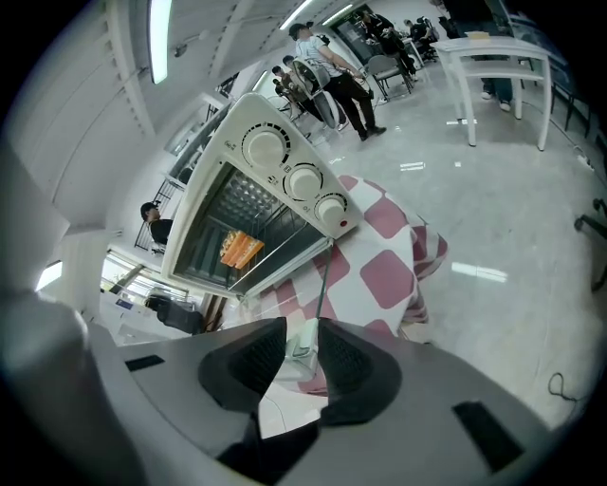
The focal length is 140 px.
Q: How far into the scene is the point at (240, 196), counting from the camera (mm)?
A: About 422 millimetres.
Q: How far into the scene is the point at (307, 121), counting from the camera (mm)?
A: About 3812 millimetres.
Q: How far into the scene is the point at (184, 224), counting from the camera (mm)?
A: About 186 millimetres.
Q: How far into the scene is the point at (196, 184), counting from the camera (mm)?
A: About 154 millimetres.
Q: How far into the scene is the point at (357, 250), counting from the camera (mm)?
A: About 271 millimetres.
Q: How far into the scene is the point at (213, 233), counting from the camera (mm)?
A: About 444 millimetres.
